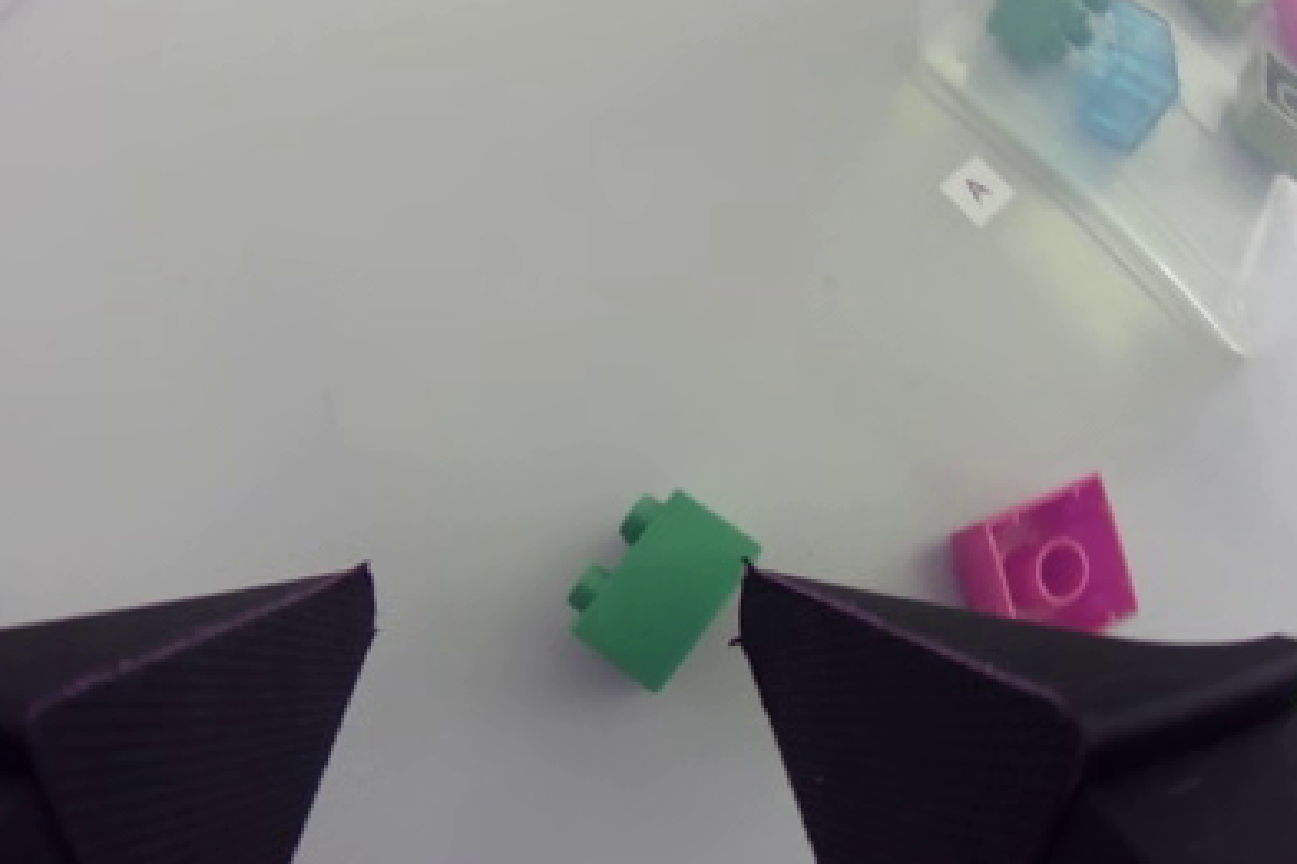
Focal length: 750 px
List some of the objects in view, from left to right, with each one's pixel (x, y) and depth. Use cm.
green toy block: [683, 564]; 12.7 cm
pink toy block: [1057, 557]; 12.4 cm

